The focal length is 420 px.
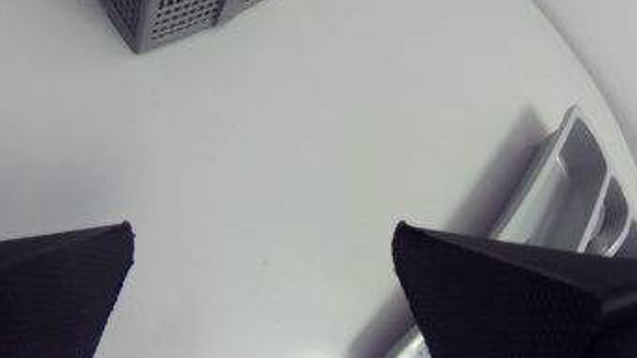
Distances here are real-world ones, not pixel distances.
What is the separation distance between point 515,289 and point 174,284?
25.0 cm

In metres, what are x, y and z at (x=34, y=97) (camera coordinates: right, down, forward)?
(-0.213, -0.056, 0.263)

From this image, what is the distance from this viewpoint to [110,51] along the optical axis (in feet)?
0.98

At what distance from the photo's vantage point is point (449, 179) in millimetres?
393

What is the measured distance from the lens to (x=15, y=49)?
26.5 cm

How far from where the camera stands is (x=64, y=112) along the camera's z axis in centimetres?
27.0

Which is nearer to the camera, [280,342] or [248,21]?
[280,342]

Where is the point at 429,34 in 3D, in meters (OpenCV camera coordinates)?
(0.129, -0.159, 0.449)

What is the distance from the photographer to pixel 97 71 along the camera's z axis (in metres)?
0.29

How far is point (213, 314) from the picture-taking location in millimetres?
273

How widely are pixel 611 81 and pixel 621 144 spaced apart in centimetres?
10.6

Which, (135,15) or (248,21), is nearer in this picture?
(135,15)

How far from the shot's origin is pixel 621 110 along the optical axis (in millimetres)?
586

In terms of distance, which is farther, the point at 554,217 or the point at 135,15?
the point at 554,217

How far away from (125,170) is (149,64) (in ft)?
0.30

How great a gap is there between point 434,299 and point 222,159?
0.817 feet

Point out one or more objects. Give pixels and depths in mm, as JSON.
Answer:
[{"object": "tray", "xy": [565, 185], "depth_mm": 450}]

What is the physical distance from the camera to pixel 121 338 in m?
0.24
